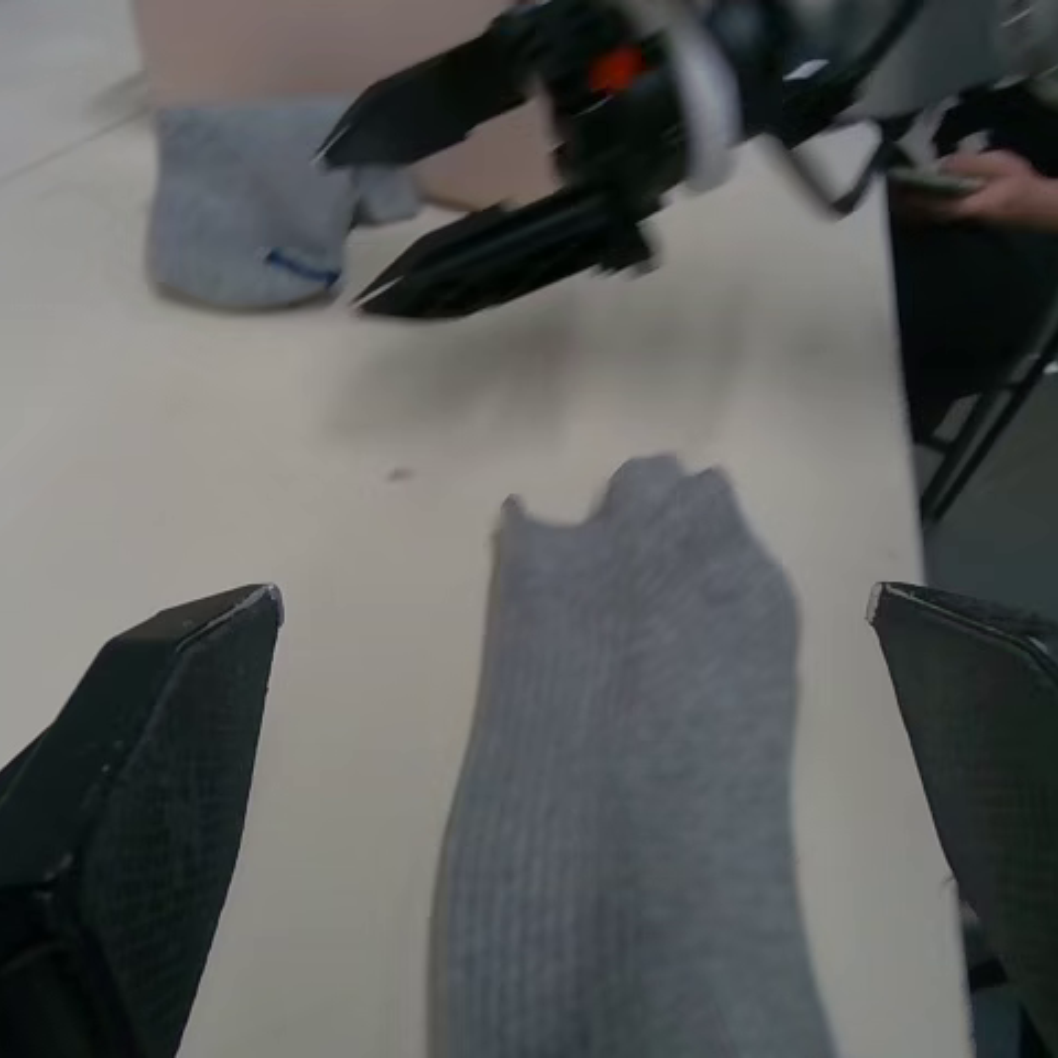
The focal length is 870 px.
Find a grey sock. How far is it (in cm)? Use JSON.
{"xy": [616, 920], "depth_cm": 16.4}
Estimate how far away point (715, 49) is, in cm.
22.4
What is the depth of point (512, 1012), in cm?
15.2
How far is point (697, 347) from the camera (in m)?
0.35
